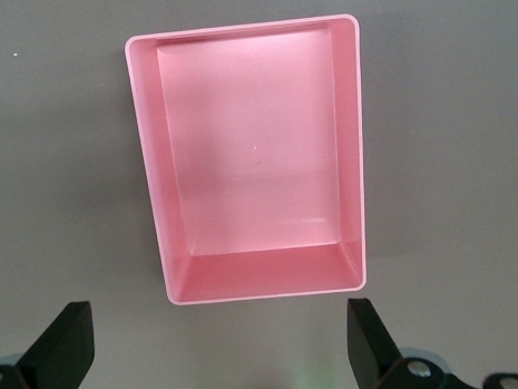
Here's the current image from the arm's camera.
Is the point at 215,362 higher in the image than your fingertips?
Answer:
no
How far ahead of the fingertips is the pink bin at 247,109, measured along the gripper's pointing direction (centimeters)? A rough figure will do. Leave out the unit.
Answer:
40
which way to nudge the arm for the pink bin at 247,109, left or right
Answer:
right
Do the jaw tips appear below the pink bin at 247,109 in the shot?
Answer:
yes
